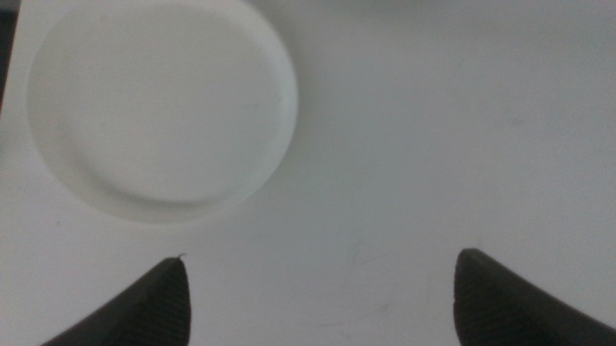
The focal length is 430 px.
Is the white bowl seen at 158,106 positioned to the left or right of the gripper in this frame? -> left
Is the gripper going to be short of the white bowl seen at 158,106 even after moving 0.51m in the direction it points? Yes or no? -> no
